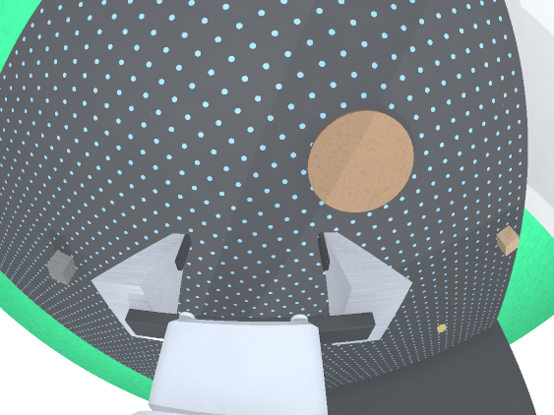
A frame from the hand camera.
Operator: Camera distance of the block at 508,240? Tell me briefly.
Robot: Approximately 23.8 centimeters.
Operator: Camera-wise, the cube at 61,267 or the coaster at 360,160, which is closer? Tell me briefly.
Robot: The closer one is the coaster.
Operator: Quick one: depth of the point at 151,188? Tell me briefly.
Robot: Looks like 21.7 centimeters.
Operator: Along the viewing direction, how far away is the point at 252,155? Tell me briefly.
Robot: Looks like 20.2 centimeters.
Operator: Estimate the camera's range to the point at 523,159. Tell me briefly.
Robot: Around 19.6 centimeters.
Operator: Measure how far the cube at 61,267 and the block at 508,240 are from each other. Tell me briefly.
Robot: roughly 57.4 centimeters
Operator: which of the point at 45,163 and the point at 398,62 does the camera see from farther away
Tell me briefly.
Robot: The point at 45,163 is further away.
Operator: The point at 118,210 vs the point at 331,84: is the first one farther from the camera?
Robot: Yes
